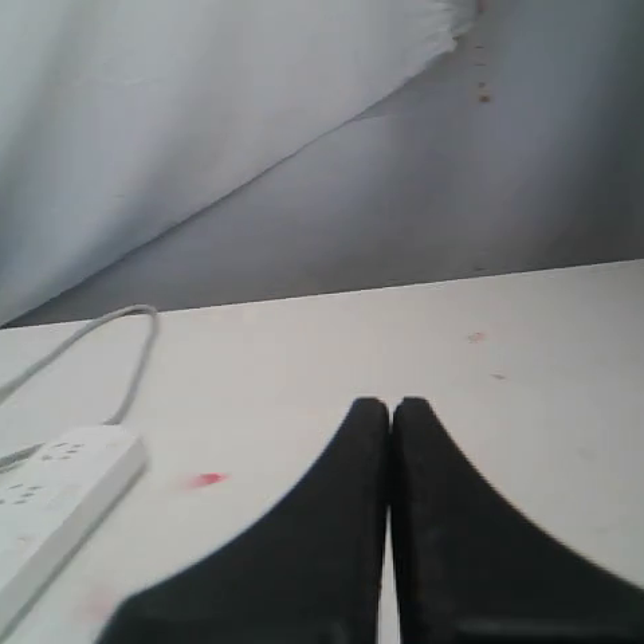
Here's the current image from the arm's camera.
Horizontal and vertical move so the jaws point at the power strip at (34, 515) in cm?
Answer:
Move the gripper 20.8cm to the left and 19.2cm down.
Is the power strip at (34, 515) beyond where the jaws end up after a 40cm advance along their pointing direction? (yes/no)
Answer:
no
